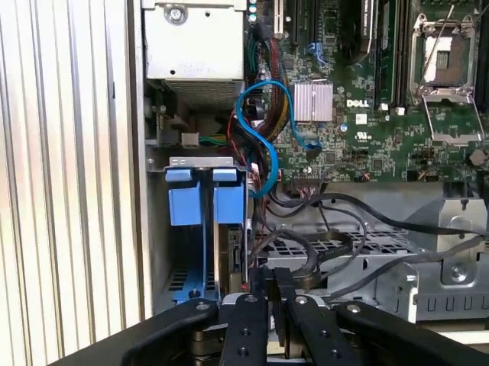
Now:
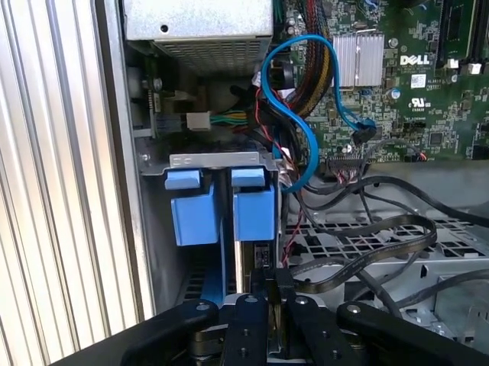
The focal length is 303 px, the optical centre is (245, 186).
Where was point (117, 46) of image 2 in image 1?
[141, 81]
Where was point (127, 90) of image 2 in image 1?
[143, 111]
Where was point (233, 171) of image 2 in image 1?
[214, 170]
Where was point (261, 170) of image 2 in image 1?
[234, 170]
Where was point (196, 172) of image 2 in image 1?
[188, 170]
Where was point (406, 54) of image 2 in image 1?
[351, 98]
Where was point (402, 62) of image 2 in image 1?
[348, 105]
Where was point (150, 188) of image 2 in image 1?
[152, 185]
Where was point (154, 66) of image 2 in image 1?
[161, 97]
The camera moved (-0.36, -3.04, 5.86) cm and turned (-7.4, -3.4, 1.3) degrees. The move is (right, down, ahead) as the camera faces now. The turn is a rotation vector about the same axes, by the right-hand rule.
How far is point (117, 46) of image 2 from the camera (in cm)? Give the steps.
Match in image 1: (141, 81)
Lens distortion: small
With the camera's turn undone = (141, 81) rotated by (7.4, 3.4, -1.3) degrees = (153, 40)
Shift in x = 153 − 117 = 36 px
Pixels from centre = 153 − 245 = -92 px
Depth = (focal length × move right − pixels from centre × move ahead) / shift = (303 × (-0.36) − (-92) × 5.86) / 36 = (-109.08 − (-539.12)) / 36 = 430.04 / 36 = 11.9 cm
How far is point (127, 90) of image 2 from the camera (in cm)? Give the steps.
Match in image 1: (143, 111)
Lens distortion: small
With the camera's turn undone = (143, 111) rotated by (7.4, 3.4, -1.3) degrees = (157, 72)
Shift in x = 157 − 127 = 30 px
Pixels from centre = 157 − 245 = -88 px
Depth = (focal length × move right − pixels from centre × move ahead) / shift = (303 × (-0.36) − (-88) × 5.86) / 30 = (-109.08 − (-515.68)) / 30 = 406.6 / 30 = 13.6 cm
